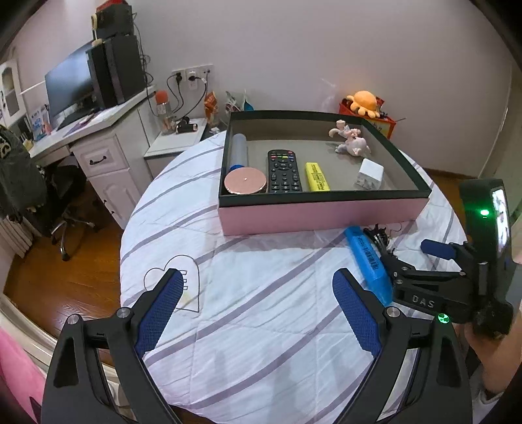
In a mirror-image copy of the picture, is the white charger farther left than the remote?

yes

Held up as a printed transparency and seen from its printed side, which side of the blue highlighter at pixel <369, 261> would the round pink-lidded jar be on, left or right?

left

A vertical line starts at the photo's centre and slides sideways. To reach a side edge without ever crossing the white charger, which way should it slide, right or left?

left

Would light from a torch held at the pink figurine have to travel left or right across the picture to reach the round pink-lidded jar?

left

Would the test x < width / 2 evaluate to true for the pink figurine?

no

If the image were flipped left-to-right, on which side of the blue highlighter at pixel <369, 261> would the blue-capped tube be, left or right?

right

